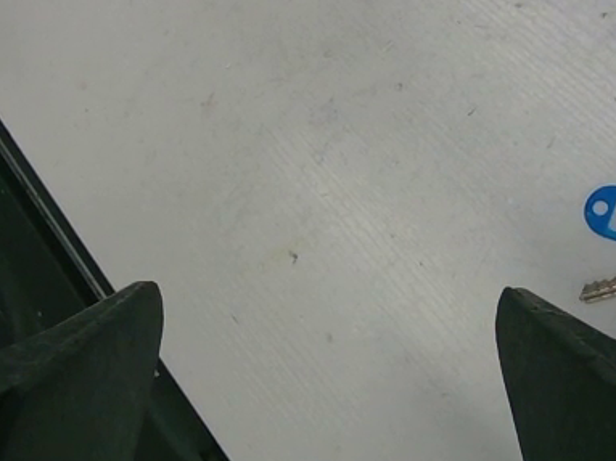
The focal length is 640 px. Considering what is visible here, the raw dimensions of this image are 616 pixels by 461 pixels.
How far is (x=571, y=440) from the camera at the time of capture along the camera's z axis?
0.332 feet

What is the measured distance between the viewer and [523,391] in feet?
0.416

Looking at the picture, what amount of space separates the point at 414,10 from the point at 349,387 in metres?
0.187

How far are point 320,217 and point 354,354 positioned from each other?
2.77 inches

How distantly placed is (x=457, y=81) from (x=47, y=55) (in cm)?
27.8

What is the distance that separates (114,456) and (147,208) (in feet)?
0.894

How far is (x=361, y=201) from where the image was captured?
1.027 feet

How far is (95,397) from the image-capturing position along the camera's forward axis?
10.9 cm

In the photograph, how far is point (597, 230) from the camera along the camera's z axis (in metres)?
0.260

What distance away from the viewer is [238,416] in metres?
0.347

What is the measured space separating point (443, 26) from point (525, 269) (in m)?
0.119

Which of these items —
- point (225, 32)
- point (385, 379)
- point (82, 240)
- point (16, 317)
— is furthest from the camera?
point (16, 317)

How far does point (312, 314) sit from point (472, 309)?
83 millimetres

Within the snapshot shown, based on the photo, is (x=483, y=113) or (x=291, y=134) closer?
(x=483, y=113)

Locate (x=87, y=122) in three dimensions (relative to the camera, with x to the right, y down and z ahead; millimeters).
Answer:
(-138, -68, 403)

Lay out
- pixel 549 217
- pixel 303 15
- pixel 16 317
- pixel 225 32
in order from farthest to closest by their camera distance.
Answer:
1. pixel 16 317
2. pixel 225 32
3. pixel 303 15
4. pixel 549 217

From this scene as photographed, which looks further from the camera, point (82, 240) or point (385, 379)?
point (82, 240)

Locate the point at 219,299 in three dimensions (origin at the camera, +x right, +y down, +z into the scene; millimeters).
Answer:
(-48, 38, 354)

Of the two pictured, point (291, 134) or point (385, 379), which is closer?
point (385, 379)

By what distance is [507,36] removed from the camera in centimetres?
27.9

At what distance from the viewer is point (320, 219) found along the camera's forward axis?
324mm

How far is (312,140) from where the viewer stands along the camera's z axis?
32.6cm

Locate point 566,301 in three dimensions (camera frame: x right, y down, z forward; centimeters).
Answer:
(11.1, 3.0, 26.7)
